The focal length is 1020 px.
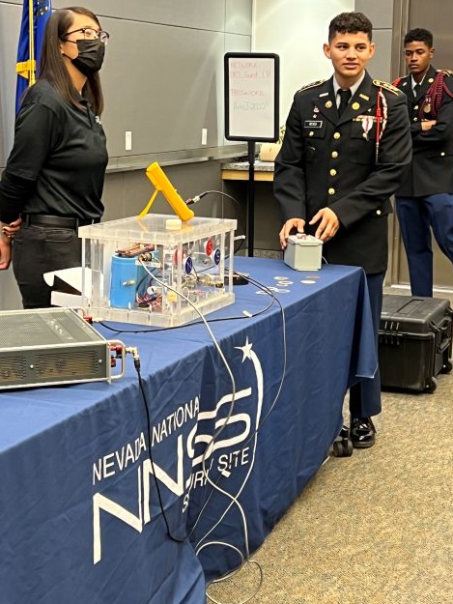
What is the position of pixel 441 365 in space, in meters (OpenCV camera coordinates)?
(1.03, 0.31, 4.94)

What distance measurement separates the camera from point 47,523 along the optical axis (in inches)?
72.5

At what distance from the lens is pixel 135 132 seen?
5904 millimetres

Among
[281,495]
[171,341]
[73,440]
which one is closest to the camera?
[73,440]

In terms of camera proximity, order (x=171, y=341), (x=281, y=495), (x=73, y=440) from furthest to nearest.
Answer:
(x=281, y=495)
(x=171, y=341)
(x=73, y=440)

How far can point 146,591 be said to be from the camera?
2238mm

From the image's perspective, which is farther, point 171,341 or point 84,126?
point 84,126

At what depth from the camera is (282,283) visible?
3.29 metres

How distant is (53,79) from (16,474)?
6.03 feet

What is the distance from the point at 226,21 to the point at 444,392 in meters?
3.47

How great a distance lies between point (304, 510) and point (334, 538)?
22 cm

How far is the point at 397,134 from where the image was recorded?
3.67 meters

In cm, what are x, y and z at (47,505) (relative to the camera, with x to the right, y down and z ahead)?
(-32, 37, 184)

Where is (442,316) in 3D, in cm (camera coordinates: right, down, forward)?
(103, 7, 488)

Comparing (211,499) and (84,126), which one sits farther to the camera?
(84,126)

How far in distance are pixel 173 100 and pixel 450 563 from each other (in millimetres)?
4015

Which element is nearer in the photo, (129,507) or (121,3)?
(129,507)

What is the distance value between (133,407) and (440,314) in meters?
3.00

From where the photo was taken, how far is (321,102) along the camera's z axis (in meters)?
3.71

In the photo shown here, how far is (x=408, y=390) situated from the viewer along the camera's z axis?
15.4ft

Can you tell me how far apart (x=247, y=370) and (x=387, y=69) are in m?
4.45

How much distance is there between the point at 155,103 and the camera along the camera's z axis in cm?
611

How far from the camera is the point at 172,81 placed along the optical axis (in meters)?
6.29
